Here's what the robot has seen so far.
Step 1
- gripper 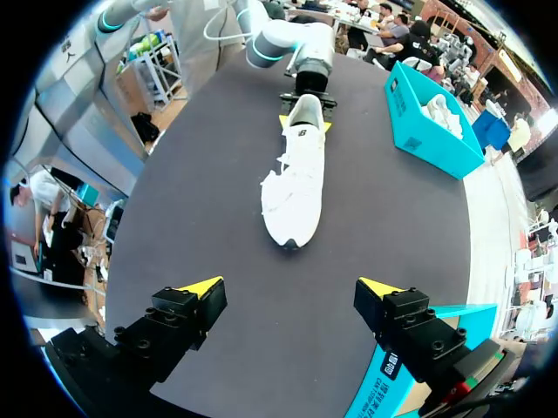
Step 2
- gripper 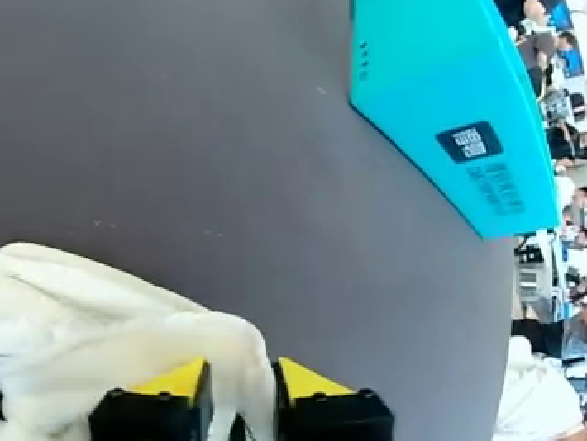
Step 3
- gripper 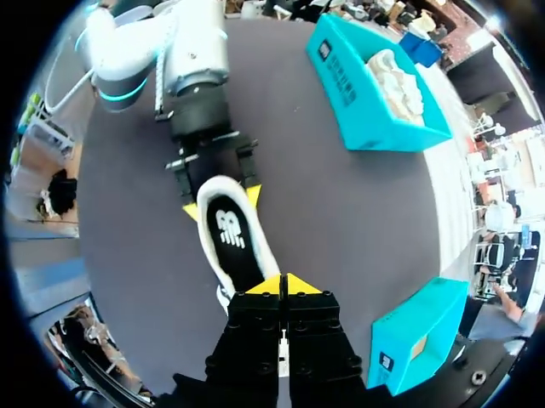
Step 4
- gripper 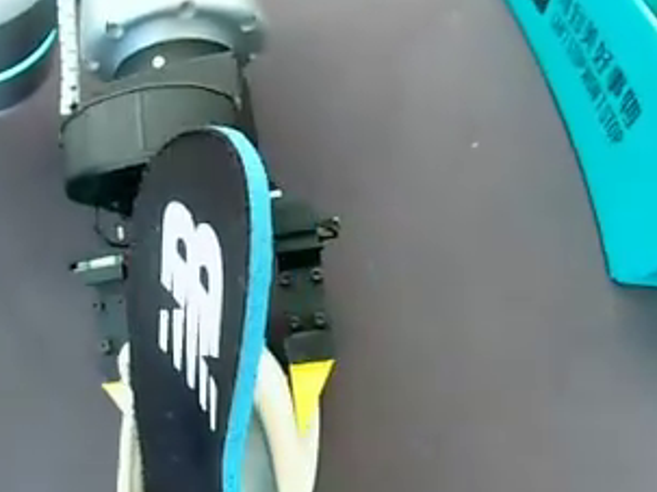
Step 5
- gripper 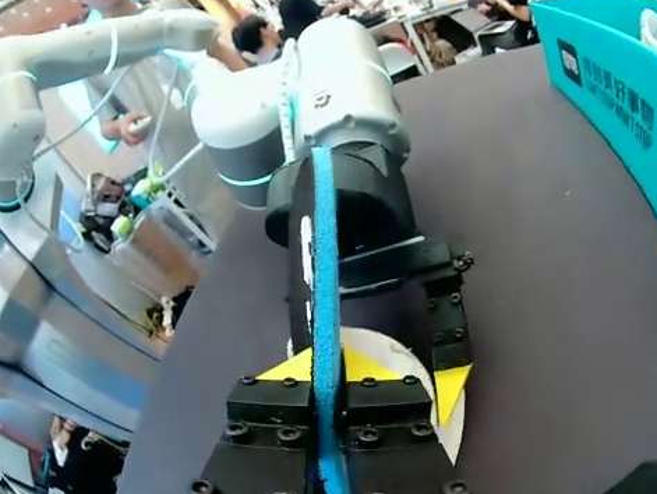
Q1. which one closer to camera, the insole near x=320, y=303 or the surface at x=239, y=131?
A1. insole near x=320, y=303

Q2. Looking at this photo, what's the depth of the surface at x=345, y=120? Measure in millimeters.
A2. 197

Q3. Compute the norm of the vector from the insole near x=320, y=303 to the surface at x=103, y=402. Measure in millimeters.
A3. 750

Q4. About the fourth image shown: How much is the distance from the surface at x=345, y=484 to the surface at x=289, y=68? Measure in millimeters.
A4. 311

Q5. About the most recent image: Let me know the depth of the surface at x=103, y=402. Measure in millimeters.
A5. 474

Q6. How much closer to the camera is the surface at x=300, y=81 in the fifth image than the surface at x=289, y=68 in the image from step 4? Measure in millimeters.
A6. 127

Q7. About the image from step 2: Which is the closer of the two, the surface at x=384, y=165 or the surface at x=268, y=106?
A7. surface at x=268, y=106

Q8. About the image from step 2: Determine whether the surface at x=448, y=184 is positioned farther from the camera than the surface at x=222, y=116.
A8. Yes.

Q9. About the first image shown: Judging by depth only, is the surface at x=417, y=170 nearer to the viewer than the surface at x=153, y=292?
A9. No.

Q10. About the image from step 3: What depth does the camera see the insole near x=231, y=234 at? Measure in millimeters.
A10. 229

